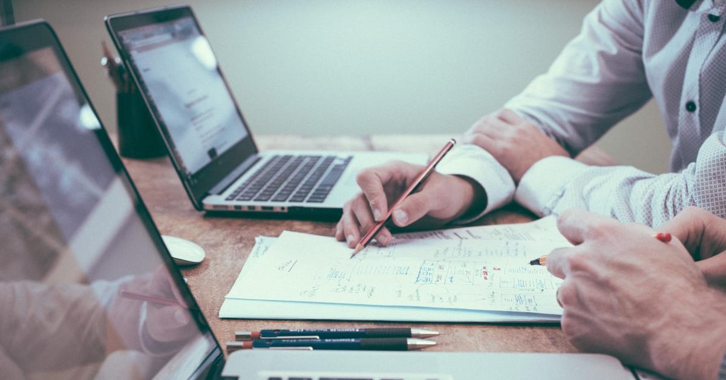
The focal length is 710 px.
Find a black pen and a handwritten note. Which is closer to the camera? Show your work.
Black pen: at (334, 343), depth ≈ 46.1 cm
Handwritten note: at (405, 274), depth ≈ 54.2 cm
Depths: 46.1 < 54.2
Answer: black pen
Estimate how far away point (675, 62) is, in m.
0.758
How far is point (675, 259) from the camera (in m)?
0.459
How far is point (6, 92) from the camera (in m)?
0.375
